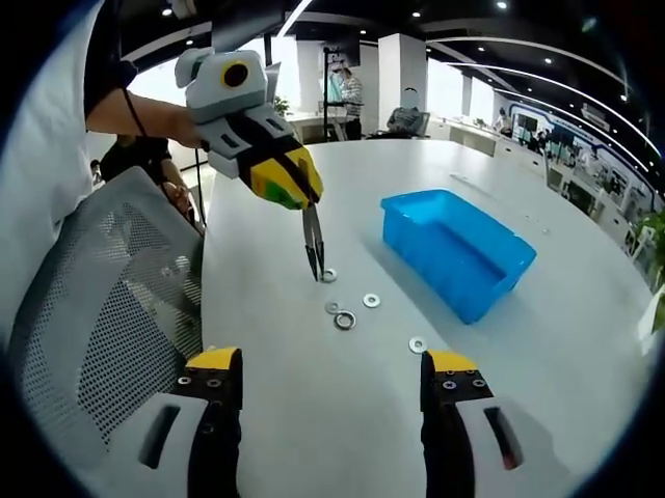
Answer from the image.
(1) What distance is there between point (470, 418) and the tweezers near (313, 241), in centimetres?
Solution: About 16.4 centimetres.
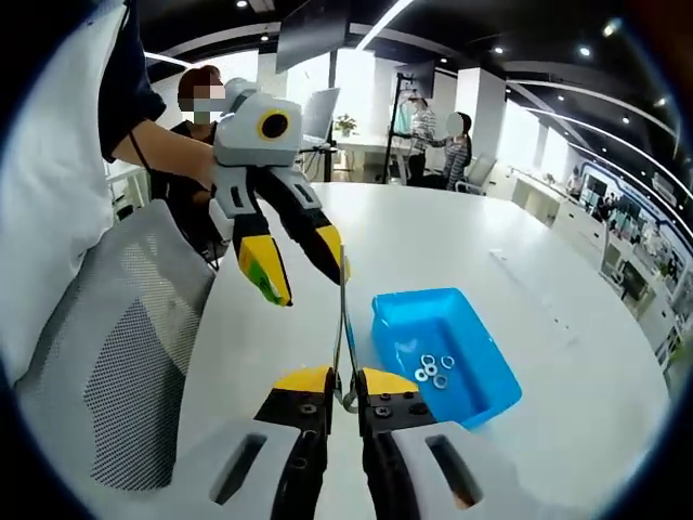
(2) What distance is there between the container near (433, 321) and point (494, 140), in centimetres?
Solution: About 466.4 centimetres.
